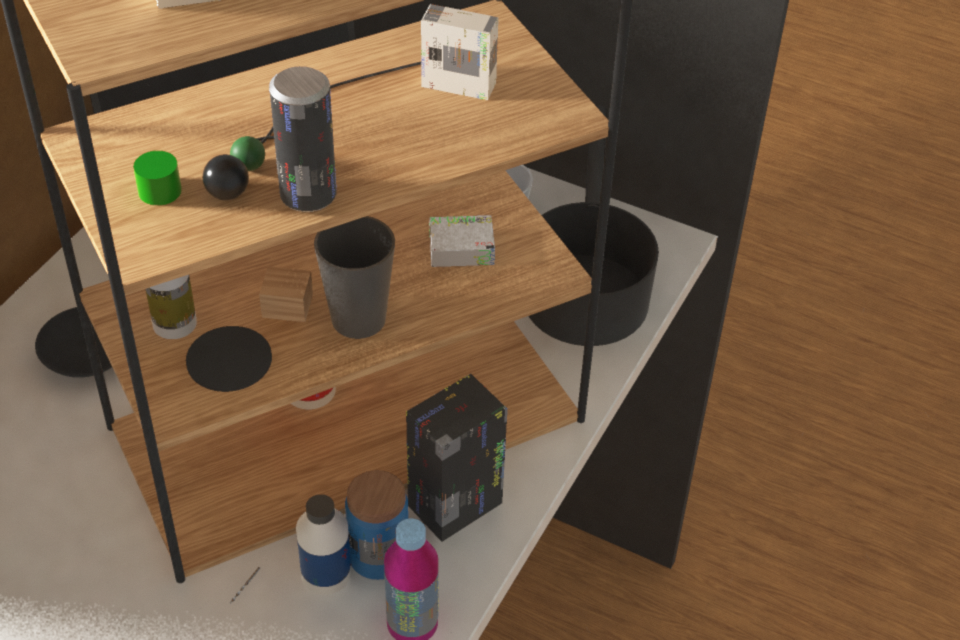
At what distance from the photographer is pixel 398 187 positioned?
1.433m

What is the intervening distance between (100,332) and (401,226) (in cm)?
35.6

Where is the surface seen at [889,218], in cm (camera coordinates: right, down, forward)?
(92.9, -23.0, 342.7)

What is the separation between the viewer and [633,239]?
1.971 m

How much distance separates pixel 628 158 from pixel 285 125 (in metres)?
0.913

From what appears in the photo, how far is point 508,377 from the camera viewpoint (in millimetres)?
1865

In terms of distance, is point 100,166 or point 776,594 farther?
point 776,594

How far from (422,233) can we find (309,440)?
287 millimetres

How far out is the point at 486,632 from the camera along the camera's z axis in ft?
8.735

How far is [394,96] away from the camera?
1527 millimetres

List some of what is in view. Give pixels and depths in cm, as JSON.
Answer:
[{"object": "jar", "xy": [373, 519], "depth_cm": 158.8}, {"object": "can", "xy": [303, 138], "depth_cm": 133.7}]

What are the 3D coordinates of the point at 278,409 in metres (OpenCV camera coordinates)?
(-0.243, 0.108, 1.821)

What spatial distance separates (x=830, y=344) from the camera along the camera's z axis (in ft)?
10.353

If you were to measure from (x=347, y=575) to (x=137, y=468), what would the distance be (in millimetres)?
291

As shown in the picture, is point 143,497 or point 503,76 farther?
point 143,497

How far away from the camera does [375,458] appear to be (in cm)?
177.4

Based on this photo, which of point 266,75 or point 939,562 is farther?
point 939,562

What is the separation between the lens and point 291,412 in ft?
5.967
